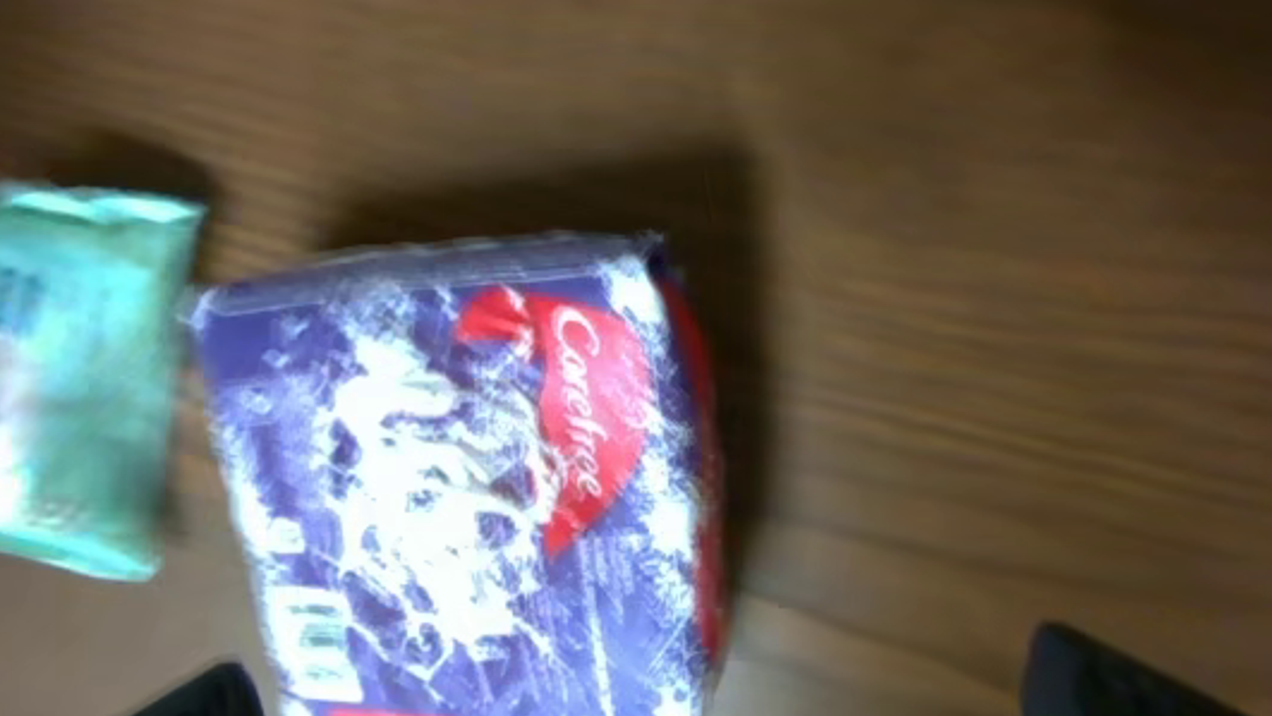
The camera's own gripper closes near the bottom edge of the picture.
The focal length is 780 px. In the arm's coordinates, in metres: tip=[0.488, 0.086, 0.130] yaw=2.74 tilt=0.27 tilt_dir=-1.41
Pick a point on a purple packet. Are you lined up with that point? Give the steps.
Purple packet: at (468, 451)
Where the gripper would land: (672, 507)
Error right in the image ≈ -0.047 m
Error up in the image ≈ 0.011 m
Image right, in the arm's axes = (cos(yaw), sin(yaw)) = (cos(2.74), sin(2.74)) = (-0.920, 0.391)
Image up, in the arm's axes = (-sin(yaw), cos(yaw)) = (-0.391, -0.920)
Move = error right × image right + error up × image up = -0.047 × (-0.920, 0.391) + 0.011 × (-0.391, -0.920) = (0.039, -0.028) m
Goal = tip + move = (0.488, 0.086) + (0.039, -0.028) = (0.527, 0.058) m
Length of the move = √(0.039² + (-0.028)²) = 0.048 m
Lined up (within 0.02 m)? 0.048 ≥ 0.02, so no
